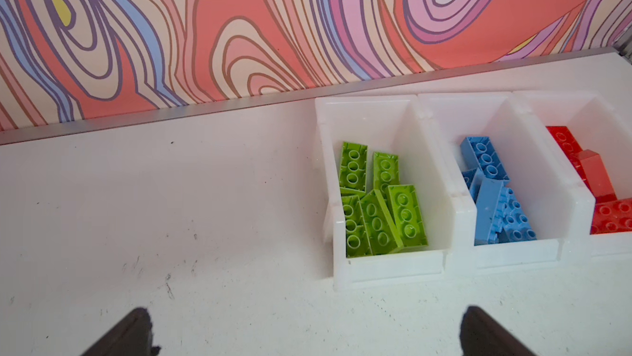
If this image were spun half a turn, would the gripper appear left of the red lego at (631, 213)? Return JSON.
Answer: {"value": "no"}
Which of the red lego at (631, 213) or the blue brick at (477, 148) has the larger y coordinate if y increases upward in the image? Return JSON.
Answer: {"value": "the blue brick"}
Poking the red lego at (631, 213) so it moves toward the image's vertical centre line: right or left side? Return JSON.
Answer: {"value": "right"}
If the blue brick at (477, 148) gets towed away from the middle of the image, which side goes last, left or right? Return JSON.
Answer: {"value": "left"}
